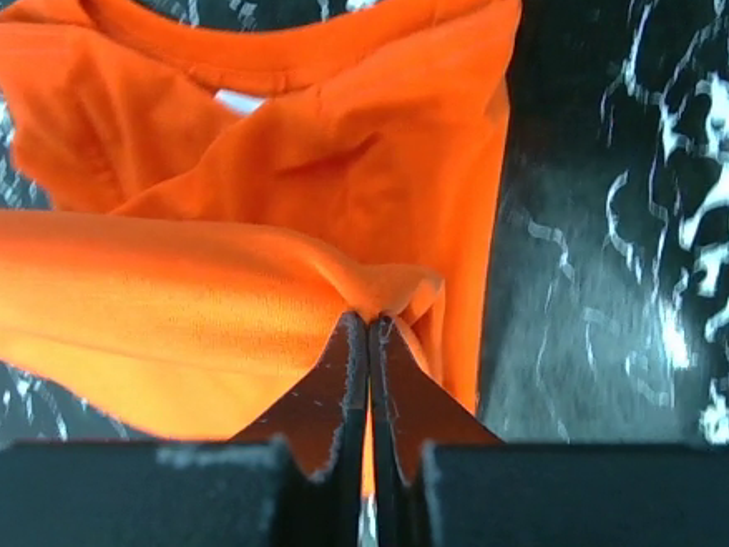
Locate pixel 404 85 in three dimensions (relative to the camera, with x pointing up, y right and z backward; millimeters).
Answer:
(70, 15, -238)

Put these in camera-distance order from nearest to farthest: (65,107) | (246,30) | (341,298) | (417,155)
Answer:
(341,298), (417,155), (246,30), (65,107)

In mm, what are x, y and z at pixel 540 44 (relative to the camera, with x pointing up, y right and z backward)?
(83, 64, -230)

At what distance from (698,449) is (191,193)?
26.3cm

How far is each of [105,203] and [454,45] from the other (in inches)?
7.36

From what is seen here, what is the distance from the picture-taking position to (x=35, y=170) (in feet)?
1.050

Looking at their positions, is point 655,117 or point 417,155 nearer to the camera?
point 655,117

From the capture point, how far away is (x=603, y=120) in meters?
0.231

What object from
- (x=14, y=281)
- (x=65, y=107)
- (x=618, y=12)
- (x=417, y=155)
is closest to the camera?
(x=14, y=281)

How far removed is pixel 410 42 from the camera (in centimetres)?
23.5

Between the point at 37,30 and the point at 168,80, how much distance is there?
0.242 feet

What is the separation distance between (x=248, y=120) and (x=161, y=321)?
11.6cm

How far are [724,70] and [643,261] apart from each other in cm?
7.2

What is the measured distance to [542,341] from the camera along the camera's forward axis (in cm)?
27.0

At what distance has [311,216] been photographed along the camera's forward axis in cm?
27.3

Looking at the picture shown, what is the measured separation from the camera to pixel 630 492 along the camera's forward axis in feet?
0.108

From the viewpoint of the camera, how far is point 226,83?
0.914 feet

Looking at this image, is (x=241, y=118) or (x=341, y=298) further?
(x=241, y=118)

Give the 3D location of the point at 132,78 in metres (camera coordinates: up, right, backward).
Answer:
(0.087, -0.104, -0.289)

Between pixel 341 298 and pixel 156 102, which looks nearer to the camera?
pixel 341 298

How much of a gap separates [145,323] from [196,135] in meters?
0.131

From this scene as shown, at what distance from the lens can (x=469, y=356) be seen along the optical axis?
10.54 inches

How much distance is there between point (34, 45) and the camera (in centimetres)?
30.3
